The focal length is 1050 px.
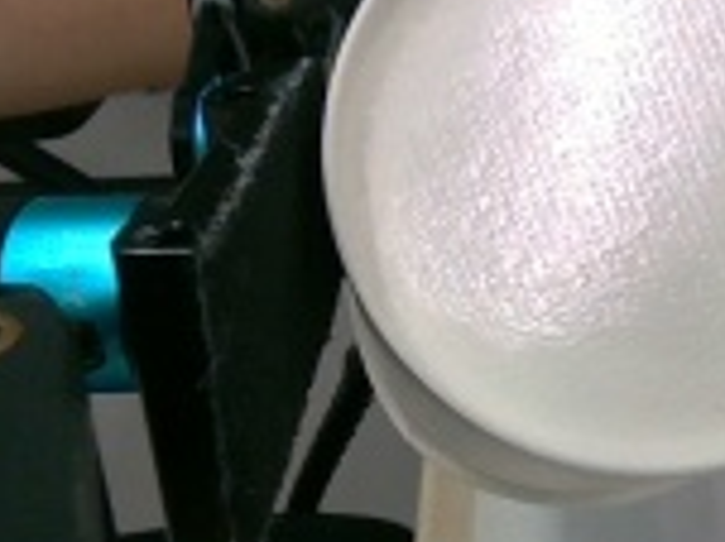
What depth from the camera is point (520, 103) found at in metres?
0.097

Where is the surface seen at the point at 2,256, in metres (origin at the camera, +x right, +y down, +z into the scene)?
(-0.028, -0.001, 0.089)

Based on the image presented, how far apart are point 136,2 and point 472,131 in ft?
1.047

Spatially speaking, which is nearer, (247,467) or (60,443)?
(60,443)

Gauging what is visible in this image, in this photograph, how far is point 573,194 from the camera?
0.095 m

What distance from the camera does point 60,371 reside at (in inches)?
2.82

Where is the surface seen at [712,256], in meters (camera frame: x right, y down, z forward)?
(0.032, -0.001, 0.092)

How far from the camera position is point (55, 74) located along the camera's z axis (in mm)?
412

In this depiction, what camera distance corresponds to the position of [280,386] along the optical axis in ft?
0.308

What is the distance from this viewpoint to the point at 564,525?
288mm

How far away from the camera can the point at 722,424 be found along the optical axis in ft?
0.291

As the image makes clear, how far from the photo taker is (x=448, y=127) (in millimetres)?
97

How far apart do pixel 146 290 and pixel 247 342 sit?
0.036ft

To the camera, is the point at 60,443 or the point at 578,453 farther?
the point at 578,453

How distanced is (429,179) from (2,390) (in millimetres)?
42

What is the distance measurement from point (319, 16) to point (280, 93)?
0.074 metres

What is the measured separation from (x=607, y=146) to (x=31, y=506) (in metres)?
0.058

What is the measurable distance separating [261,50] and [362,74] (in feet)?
0.239

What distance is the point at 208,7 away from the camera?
0.563ft

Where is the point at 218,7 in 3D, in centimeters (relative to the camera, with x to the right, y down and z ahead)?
(-2.3, -4.2, 17.1)
